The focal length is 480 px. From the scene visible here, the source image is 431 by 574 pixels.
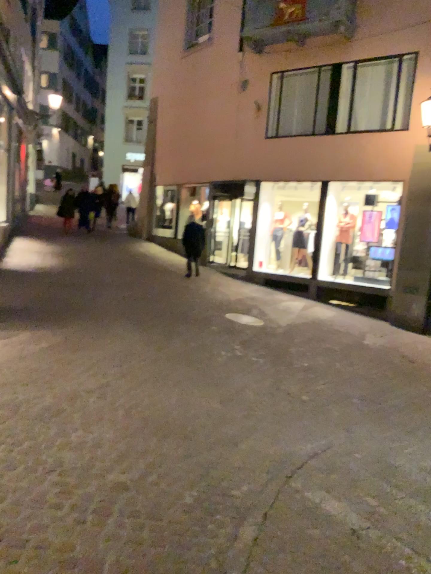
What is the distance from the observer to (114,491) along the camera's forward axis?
2.57 m

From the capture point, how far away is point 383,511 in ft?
9.48

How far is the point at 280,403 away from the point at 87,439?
85.6 inches

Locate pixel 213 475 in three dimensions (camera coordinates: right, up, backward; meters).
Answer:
(-0.01, -1.20, -2.97)

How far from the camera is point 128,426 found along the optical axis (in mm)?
3451

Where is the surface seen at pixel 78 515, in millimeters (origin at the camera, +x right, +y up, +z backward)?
(-646, -1117, -2295)

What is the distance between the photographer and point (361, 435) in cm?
439

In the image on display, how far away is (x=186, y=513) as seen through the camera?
8.16 feet

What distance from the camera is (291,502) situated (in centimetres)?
281

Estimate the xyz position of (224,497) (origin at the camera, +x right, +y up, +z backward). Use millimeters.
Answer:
(55, -1224, -2723)

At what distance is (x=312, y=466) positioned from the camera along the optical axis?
3.42 meters

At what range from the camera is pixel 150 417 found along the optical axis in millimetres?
3695

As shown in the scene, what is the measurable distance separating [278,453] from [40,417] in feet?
5.63

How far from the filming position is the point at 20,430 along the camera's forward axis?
3.10 meters
